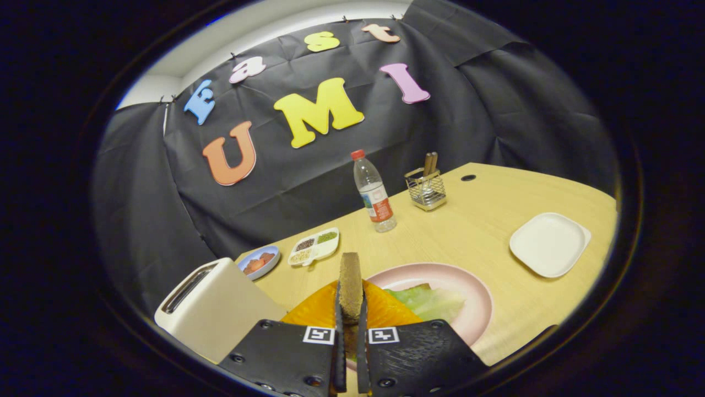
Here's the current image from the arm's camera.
Could you tell me how far apart the spot at pixel (424, 294) and the white divided spice dish seen at (314, 246) really are in m?
0.377 m
In this picture, how far from the camera is the white divided spice dish seen at (314, 246) in m?
0.487 m
Guess how far the pink plate seen at (473, 298) is from the lens. Measure in m.
0.142 m
Depth estimate for the spot at pixel (480, 291), please. Measure in m.
0.141 m
How far off is the spot at pixel (461, 260) from whoever took this picture in m?
0.237 m
What distance is the spot at pixel (265, 89) from the camera at in m?
0.633 m
Which is closer: the small blue bowl seen at (259, 262), the spot at pixel (430, 90)?
the small blue bowl seen at (259, 262)
If I'm looking through this camera, how far away is the spot at pixel (257, 160) in m?
0.718 m
